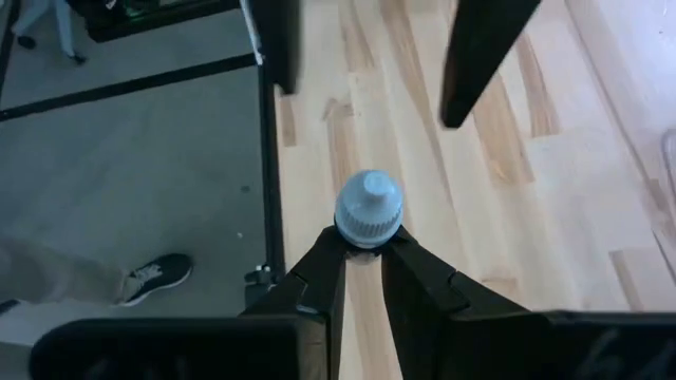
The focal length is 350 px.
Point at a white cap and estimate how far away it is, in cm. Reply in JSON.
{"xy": [368, 209], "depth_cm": 8.0}
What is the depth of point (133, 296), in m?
1.21
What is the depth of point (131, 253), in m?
1.38
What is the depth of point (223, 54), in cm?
163.9
